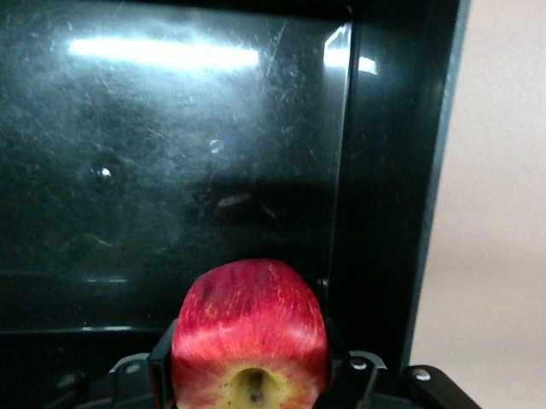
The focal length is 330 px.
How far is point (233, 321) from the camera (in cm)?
11.8
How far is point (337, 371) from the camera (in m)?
0.112
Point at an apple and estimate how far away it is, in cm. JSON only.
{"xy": [249, 348], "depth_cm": 11.5}
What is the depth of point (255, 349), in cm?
11.5
